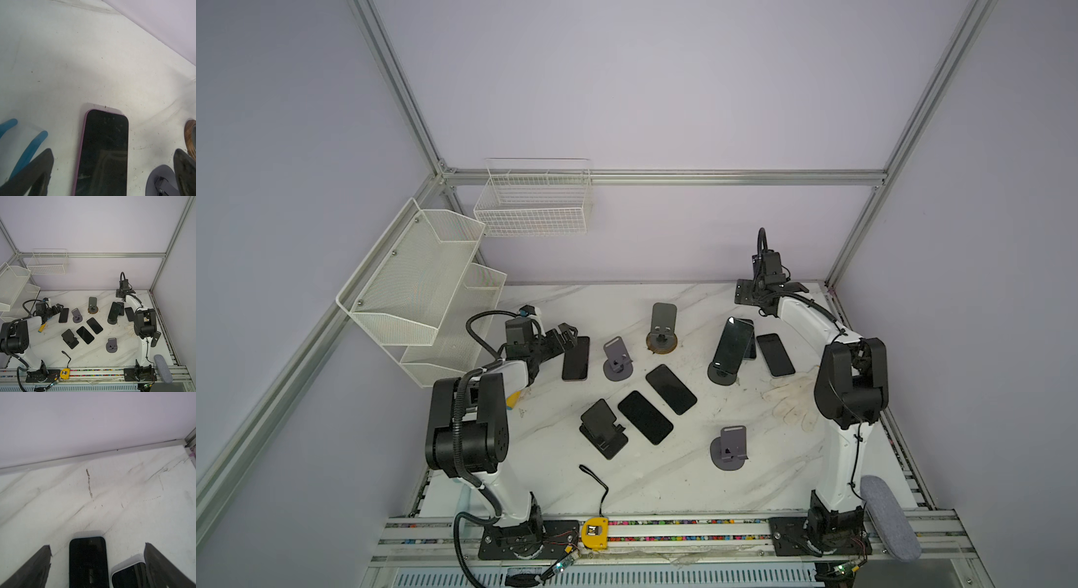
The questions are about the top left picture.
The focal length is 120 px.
Prompt: whats the distance to the pink-cased phone near 104,148 from the gripper fingers
Response: 0.071m

